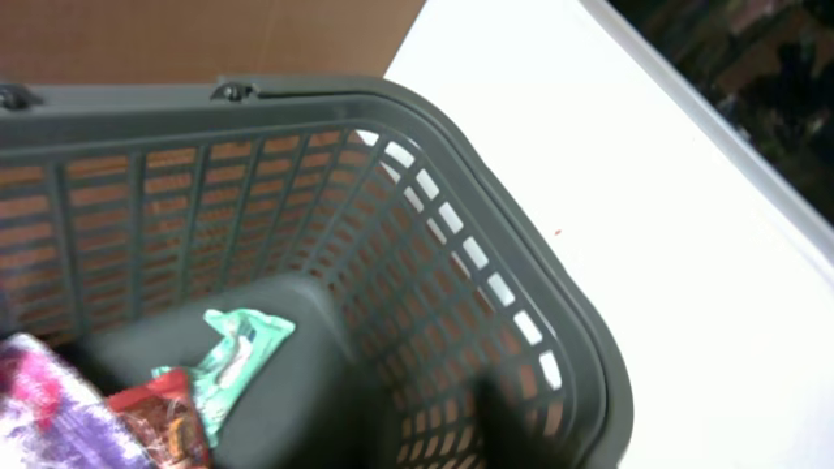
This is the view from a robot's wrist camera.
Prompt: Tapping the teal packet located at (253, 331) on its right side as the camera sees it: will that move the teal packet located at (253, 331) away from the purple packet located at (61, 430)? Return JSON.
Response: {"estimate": "no"}

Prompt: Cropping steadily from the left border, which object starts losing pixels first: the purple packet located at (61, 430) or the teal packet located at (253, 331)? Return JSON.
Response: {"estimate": "the purple packet"}

